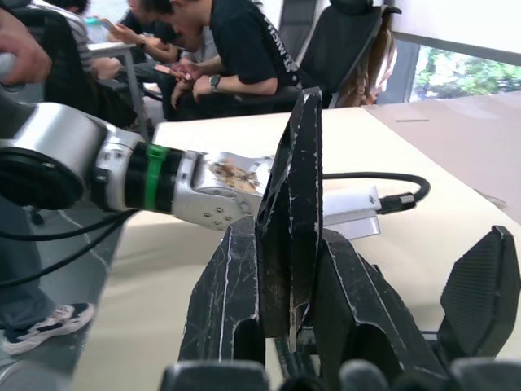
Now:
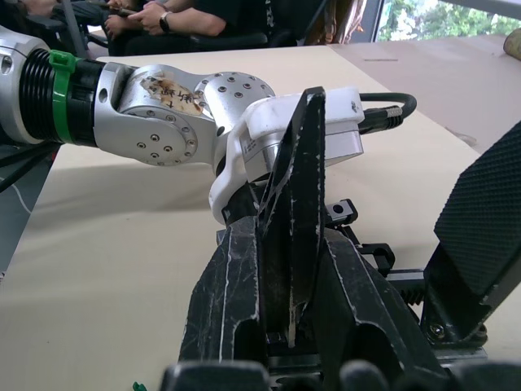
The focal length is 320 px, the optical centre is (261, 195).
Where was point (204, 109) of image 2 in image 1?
[257, 187]
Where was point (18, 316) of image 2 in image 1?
[106, 351]
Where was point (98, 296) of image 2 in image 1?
[167, 338]
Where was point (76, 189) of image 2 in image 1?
[146, 243]
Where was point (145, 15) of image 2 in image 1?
[197, 78]
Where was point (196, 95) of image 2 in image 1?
[250, 176]
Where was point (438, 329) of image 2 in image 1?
hidden
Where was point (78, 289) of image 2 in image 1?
[151, 331]
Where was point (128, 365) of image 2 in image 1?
out of view
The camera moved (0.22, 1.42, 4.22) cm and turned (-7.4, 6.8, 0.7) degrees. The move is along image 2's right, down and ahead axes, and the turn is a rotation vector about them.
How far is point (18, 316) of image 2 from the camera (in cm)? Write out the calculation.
In image 1: (106, 351)
Lens distortion: small
Without the rotation = (106, 351) rotated by (7.4, -6.8, -0.7) degrees = (68, 313)
Parallax in x = 68 - 18 = 50 px
Pixels from centre = 68 - 261 = -193 px
Depth = (focal length · move right - pixels from centre · move ahead) / parallax = (320 · 0.22 - (-193) · 4.22) / 50 = (70.4 - (-814.46)) / 50 = 884.86 / 50 = 17.7 cm
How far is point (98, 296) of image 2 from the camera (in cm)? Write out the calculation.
In image 1: (167, 338)
Lens distortion: small
Without the rotation = (167, 338) rotated by (7.4, -6.8, -0.7) degrees = (131, 297)
Parallax in x = 131 - 98 = 33 px
Pixels from centre = 131 - 261 = -130 px
Depth = (focal length · move right - pixels from centre · move ahead) / parallax = (320 · 0.22 - (-130) · 4.22) / 33 = (70.4 - (-548.6)) / 33 = 619 / 33 = 18.8 cm
